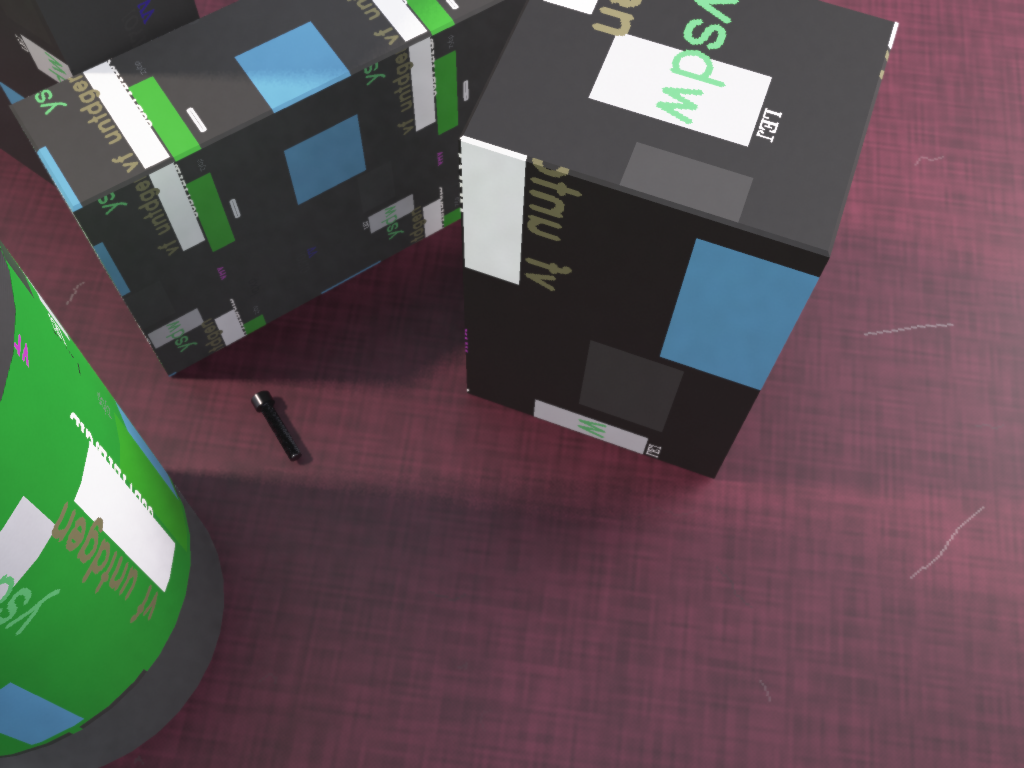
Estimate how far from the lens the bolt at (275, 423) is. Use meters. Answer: 0.332m
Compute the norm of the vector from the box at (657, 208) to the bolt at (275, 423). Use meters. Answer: 0.153m
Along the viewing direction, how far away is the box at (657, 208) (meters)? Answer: 0.227m
